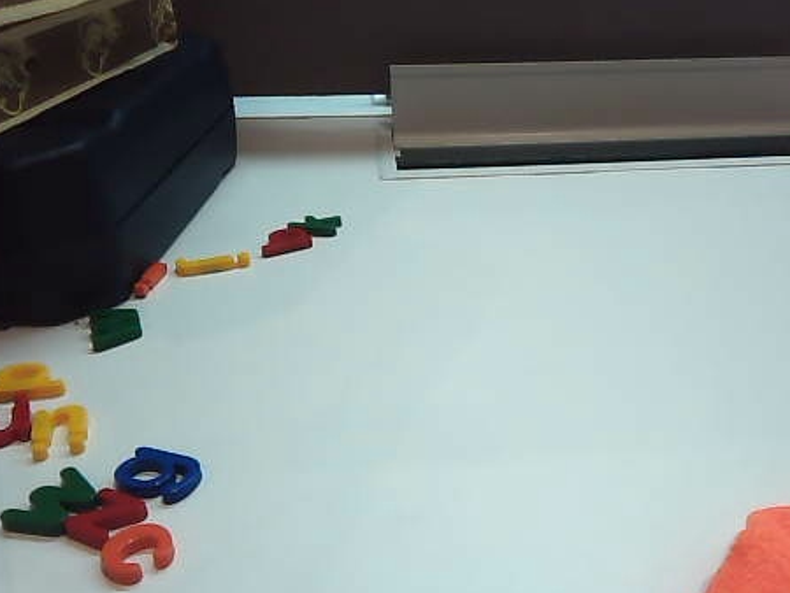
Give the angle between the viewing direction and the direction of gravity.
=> around 61°
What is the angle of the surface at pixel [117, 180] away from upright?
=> around 3°
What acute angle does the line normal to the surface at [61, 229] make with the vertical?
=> around 90°
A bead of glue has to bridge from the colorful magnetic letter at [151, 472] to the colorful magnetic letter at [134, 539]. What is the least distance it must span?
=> around 1.6 cm
